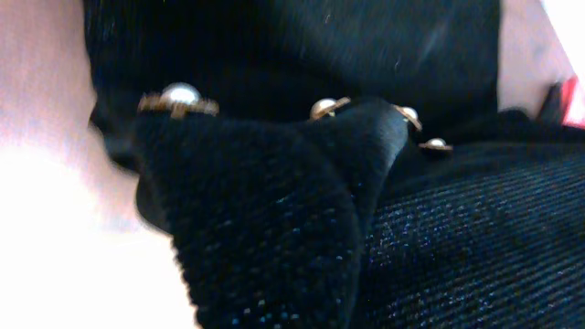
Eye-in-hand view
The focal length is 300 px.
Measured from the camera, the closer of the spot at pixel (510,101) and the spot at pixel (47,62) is the spot at pixel (47,62).
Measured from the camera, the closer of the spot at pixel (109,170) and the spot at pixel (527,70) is the spot at pixel (109,170).
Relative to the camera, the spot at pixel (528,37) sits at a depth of 48.7 cm.
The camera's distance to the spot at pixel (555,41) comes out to 54.7 cm.
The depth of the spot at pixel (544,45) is 52.3 cm.
